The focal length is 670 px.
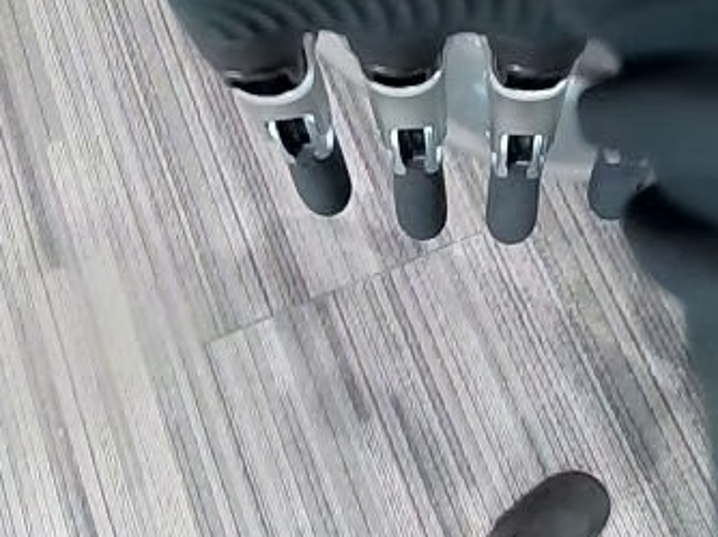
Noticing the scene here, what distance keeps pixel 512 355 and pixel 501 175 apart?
1.387ft

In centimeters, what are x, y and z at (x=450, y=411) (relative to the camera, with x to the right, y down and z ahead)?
(7.9, 12.4, 56.9)

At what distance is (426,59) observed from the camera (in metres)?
0.128

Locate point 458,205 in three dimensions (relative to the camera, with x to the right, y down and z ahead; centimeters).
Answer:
(9.5, -6.0, 63.0)

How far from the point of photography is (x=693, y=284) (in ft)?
0.204

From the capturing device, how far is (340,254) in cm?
64.0

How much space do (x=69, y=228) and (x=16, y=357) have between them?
5.14 inches

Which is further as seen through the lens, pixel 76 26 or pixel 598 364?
pixel 76 26

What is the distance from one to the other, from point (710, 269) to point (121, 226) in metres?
0.696

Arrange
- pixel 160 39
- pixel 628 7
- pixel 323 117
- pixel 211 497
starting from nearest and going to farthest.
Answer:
pixel 628 7
pixel 323 117
pixel 211 497
pixel 160 39

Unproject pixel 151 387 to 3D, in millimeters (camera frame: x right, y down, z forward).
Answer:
(-184, 110, 651)

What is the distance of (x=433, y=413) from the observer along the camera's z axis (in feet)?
1.880

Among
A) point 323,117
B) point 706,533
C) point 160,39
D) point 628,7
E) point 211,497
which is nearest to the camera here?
point 628,7

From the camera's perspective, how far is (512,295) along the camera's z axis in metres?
0.585

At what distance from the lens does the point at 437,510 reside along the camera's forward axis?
0.548 meters

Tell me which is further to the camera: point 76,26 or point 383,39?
point 76,26

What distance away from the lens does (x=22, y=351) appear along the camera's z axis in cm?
69.2

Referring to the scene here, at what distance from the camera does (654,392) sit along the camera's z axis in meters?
0.531

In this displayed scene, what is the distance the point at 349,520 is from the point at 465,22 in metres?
0.543

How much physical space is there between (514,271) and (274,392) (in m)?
0.241

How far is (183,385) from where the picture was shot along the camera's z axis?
25.36 inches

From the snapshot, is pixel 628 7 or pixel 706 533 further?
pixel 706 533
